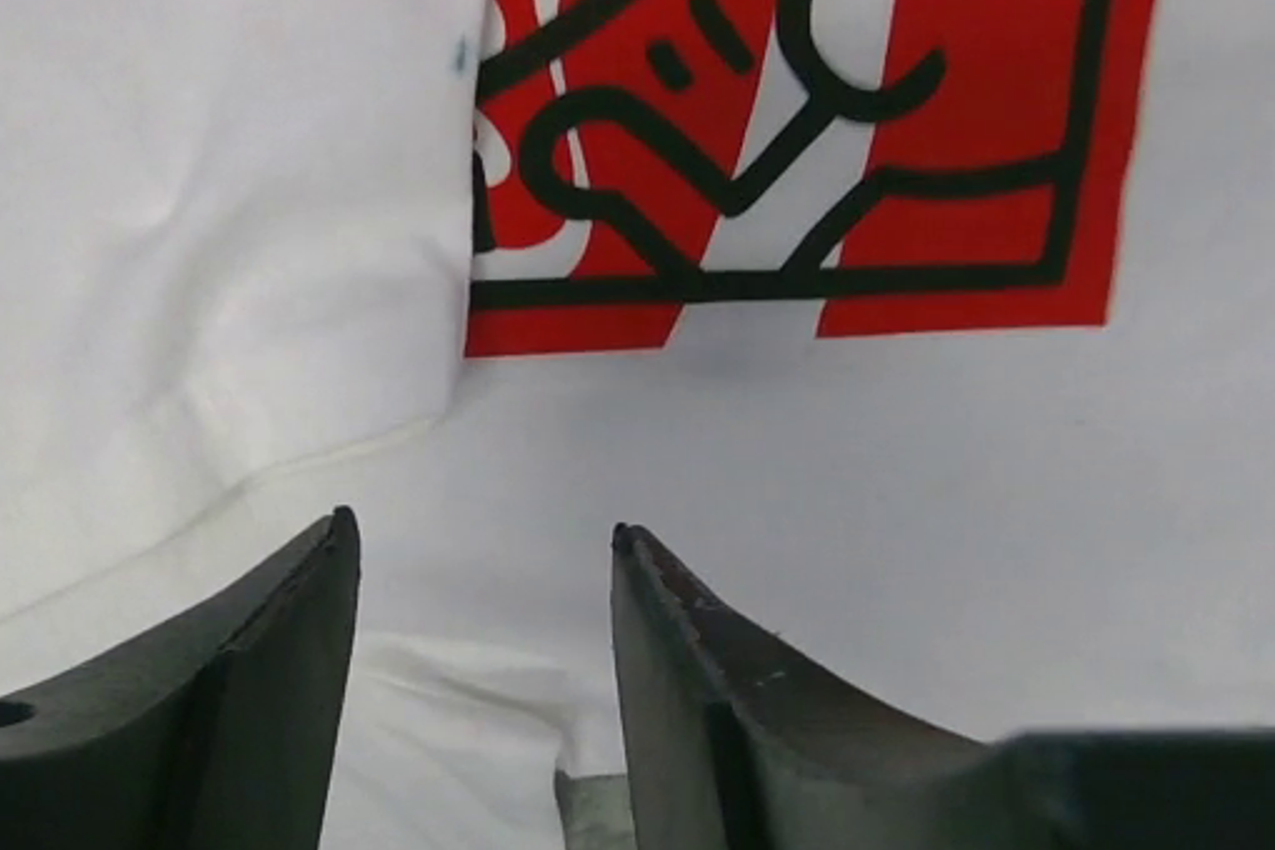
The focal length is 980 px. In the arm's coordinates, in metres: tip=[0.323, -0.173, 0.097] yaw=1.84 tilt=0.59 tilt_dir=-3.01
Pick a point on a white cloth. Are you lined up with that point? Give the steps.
White cloth: at (101, 96)
Where the gripper would land: (465, 402)
Gap right in the image ≈ -0.074 m
Gap up in the image ≈ 0.066 m
Image right, in the arm's axes = (cos(yaw), sin(yaw)) = (cos(1.84), sin(1.84)) = (-0.266, 0.964)
Image up, in the arm's axes = (-sin(yaw), cos(yaw)) = (-0.964, -0.266)
Move = gap right · image right + gap up · image up = -0.074 · (-0.266, 0.964) + 0.066 · (-0.964, -0.266) = (-0.044, -0.089) m
New position = tip + move = (0.323, -0.173) + (-0.044, -0.089) = (0.279, -0.262) m
Distance to move = √((-0.044)² + (-0.089)²) = 0.099 m
Lined up (within 0.02 m)? 0.099 ≥ 0.02, so no
